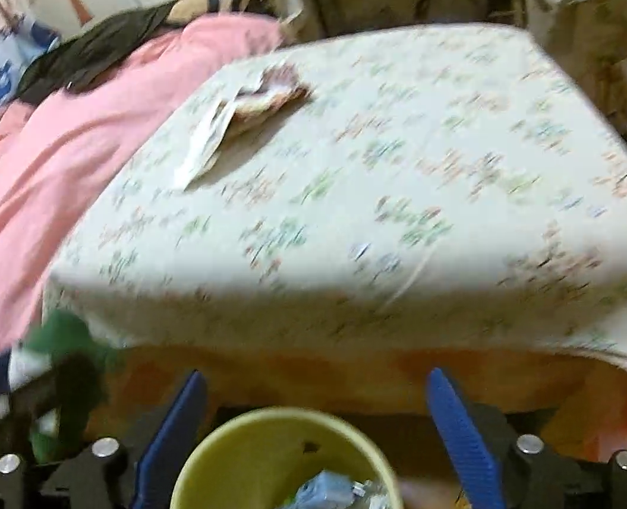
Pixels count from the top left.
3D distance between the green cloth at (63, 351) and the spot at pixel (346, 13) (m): 1.912
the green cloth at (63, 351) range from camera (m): 0.125
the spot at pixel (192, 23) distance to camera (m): 0.743
